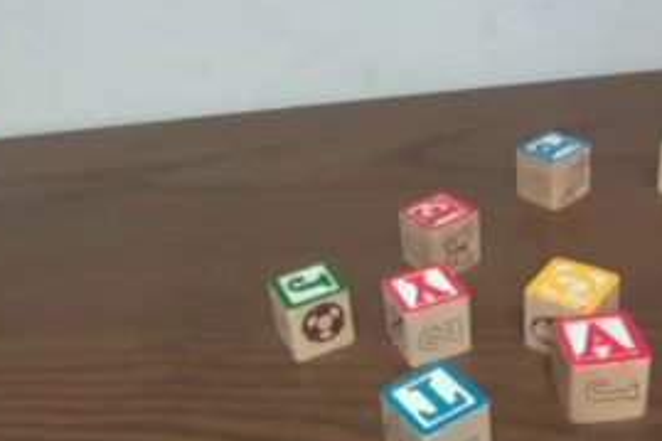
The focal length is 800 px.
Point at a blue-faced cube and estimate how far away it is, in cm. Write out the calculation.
Position in the image: (552, 153)
Edge pixels: (553, 131), (553, 208)
Span in pixels = 208 − 131 = 77 px
Actual span ≈ 4.3 cm
Depth = focal length × actual span ÷ span in pixels = 800 × 4.3 ÷ 77 = 44.7 cm
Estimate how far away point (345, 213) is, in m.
0.48
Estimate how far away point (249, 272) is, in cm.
44.2
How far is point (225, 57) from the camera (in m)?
0.62
